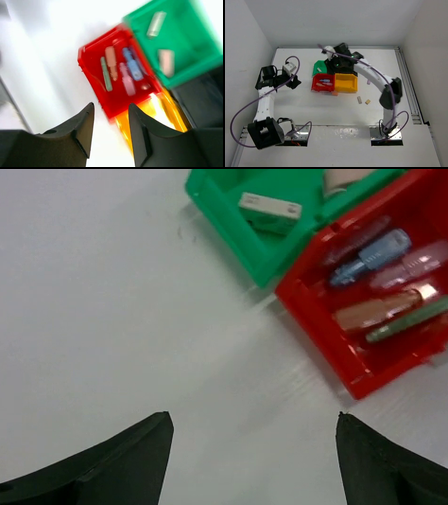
Query: Is the grey block near column 268, row 209 on the gripper's line, within 4.8 cm?
1. Yes
2. No
Result: 1. Yes
Query: Do you know how far the fingertips are from the tan block near column 354, row 169?
1. 28.3 cm
2. 54.6 cm
Result: 1. 28.3 cm
Query: How much reach is still needed along the approach axis to get level with the grey block near column 268, row 209?
1. 48.7 cm
2. 98.3 cm
3. 24.1 cm
4. 12.0 cm
Result: 3. 24.1 cm
